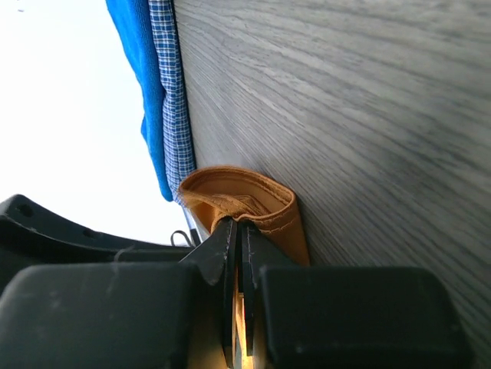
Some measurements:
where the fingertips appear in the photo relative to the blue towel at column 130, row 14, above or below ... below
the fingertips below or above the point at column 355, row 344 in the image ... above
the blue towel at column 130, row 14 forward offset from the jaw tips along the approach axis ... 18 cm
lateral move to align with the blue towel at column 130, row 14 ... 9 cm left
